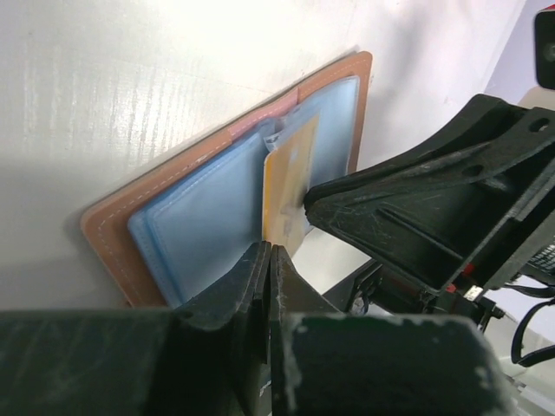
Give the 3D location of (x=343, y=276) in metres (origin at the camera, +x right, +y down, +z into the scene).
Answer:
(0.067, 0.070, 0.362)

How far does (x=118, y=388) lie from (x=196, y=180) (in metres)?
0.094

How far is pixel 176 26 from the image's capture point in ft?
0.309

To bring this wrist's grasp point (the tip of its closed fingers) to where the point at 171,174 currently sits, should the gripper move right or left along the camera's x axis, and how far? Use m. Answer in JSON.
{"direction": "left", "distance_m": 0.033}

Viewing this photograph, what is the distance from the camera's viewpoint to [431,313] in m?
0.430

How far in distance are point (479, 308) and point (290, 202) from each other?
1.138 feet

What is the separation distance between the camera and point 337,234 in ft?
0.600

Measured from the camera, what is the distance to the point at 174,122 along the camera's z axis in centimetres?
10.8

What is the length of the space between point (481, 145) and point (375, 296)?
34.3 cm

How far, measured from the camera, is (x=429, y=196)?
170 millimetres

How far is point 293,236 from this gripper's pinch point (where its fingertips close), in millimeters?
46

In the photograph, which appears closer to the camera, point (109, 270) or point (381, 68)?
point (109, 270)

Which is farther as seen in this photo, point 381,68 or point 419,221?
point 381,68

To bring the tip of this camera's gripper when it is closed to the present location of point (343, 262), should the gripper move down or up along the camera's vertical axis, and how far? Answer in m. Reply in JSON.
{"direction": "down", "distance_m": 0.034}

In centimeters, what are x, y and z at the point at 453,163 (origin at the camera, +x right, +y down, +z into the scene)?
(8.6, -2.4, 16.8)

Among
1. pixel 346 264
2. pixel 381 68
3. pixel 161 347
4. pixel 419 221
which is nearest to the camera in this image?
pixel 161 347

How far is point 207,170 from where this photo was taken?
4.79 inches

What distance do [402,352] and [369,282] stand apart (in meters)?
0.439

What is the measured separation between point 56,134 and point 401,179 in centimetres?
14.7

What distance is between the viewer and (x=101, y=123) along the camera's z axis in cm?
8.9

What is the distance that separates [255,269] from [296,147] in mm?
71

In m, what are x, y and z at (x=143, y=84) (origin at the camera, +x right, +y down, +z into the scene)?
(-0.038, -0.035, 0.094)

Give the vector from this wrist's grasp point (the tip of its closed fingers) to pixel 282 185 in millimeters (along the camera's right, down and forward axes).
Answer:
(5, -28, 10)

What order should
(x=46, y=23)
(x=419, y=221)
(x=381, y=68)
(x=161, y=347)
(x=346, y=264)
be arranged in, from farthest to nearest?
(x=346, y=264) → (x=381, y=68) → (x=419, y=221) → (x=46, y=23) → (x=161, y=347)

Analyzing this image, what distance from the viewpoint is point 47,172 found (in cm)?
8.4

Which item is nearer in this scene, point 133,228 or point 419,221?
point 133,228

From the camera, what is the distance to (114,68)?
86 millimetres
